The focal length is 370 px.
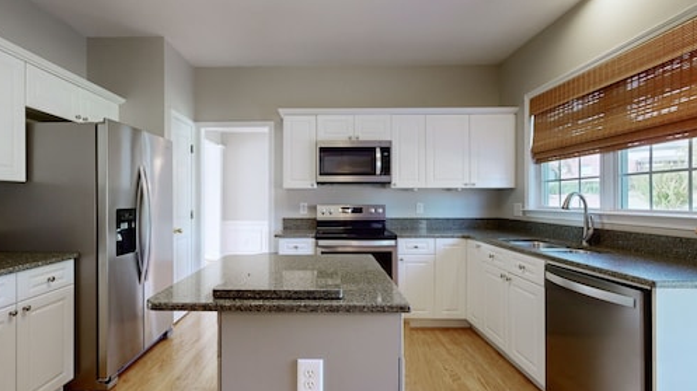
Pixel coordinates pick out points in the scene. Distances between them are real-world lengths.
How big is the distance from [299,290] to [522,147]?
315 centimetres

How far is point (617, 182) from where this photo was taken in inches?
103

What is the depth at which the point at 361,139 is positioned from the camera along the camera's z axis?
3.74 m

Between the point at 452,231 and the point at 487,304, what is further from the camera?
the point at 452,231

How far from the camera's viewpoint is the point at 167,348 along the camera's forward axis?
9.59ft

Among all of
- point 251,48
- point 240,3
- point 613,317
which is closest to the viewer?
point 613,317

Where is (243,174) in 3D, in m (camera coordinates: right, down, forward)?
(-1.81, -0.36, 6.17)

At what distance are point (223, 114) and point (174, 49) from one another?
2.65ft

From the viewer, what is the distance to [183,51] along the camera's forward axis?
11.5 feet

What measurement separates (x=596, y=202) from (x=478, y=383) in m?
1.53

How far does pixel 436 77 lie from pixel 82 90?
338cm

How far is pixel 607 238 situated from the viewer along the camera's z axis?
257 centimetres

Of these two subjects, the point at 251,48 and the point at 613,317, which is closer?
the point at 613,317

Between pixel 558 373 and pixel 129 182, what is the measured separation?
2937mm

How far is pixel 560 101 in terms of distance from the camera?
3.05 m

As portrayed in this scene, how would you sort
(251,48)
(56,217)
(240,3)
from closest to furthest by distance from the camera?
(56,217) < (240,3) < (251,48)

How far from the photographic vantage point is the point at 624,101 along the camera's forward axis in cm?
244

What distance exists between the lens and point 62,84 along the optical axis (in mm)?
2347

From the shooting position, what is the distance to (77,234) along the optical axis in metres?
2.20

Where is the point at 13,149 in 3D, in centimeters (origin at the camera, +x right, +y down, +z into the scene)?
(-197, -27, 201)

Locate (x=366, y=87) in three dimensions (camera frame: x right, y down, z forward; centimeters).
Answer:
(19, -119, 412)

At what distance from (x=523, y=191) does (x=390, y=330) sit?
112 inches

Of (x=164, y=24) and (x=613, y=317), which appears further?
(x=164, y=24)
